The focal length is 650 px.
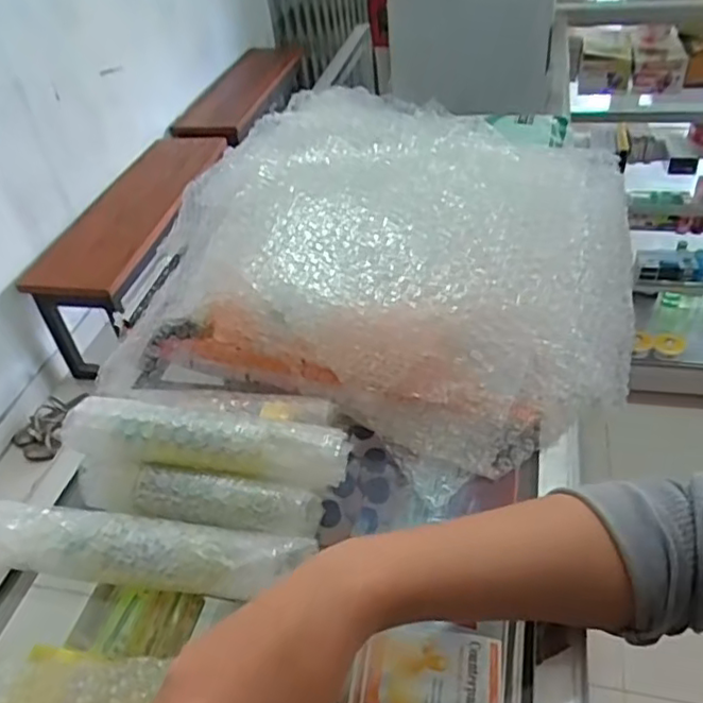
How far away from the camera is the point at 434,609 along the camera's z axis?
31.0cm

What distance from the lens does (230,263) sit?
0.509m

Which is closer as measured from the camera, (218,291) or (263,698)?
(263,698)

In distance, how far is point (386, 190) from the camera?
1.816 feet

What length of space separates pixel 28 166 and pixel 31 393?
678 millimetres

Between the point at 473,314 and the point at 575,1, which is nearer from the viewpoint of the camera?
the point at 473,314

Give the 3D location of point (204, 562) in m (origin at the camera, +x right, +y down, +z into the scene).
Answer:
(-0.088, 0.127, 0.393)

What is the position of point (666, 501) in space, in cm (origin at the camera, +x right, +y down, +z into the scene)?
(17.7, 8.4, 36.0)

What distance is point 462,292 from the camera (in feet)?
1.569

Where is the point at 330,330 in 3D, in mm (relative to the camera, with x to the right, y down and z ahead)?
(-15, -15, 472)

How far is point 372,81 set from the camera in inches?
54.55

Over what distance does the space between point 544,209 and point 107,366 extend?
381 mm

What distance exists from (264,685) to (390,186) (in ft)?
1.337

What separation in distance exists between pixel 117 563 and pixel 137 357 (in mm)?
180

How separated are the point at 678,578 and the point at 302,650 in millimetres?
202

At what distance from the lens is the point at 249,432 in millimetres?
430

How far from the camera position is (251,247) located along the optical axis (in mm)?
516

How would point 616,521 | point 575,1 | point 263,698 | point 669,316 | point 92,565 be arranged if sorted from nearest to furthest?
point 263,698 < point 616,521 < point 92,565 < point 575,1 < point 669,316

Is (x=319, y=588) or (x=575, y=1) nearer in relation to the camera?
(x=319, y=588)

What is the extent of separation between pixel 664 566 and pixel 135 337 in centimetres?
41.8

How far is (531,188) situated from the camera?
540 millimetres

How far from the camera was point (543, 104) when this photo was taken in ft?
3.788

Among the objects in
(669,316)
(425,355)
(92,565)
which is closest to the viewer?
(92,565)
